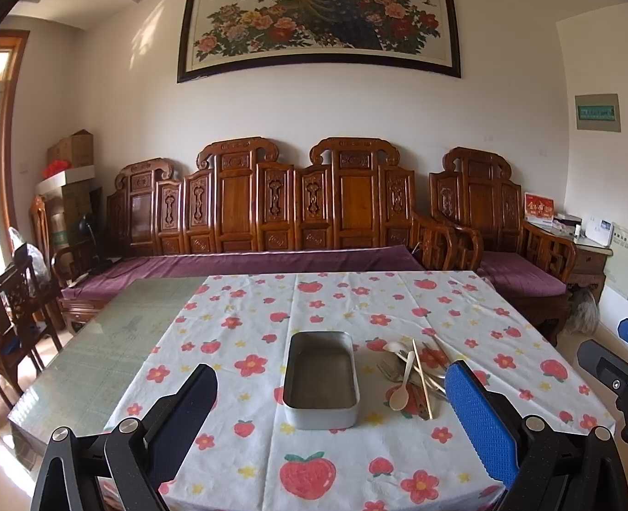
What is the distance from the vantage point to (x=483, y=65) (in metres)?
1.340

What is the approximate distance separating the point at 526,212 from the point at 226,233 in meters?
1.985

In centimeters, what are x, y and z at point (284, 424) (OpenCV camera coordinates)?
(-5.2, 27.3, 39.9)

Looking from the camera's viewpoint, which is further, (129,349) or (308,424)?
(129,349)

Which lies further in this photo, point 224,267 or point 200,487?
point 224,267

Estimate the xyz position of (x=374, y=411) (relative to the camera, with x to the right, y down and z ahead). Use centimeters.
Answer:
(10.1, 26.2, 41.7)

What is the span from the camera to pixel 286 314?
0.741 m

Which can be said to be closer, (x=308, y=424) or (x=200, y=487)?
(x=200, y=487)

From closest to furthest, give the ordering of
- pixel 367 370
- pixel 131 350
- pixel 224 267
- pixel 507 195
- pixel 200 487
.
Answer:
pixel 200 487 → pixel 367 370 → pixel 131 350 → pixel 224 267 → pixel 507 195

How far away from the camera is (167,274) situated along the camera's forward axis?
1.344 meters

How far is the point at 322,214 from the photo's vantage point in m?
1.607

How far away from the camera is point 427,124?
4.970ft

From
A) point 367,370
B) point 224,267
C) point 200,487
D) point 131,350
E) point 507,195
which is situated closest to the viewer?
point 200,487

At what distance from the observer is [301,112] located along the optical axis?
1538mm

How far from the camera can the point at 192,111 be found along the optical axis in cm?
153.7

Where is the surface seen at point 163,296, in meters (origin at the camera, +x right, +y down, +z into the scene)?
(-0.519, 0.126, 0.863)

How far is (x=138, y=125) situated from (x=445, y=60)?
2066 millimetres

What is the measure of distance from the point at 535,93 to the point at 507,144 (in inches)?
22.82

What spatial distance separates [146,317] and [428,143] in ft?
5.579

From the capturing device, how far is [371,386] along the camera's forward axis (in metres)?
0.475

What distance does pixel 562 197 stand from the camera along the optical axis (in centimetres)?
154.2

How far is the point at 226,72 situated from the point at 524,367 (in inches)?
78.99

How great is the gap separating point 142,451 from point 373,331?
63.7 centimetres
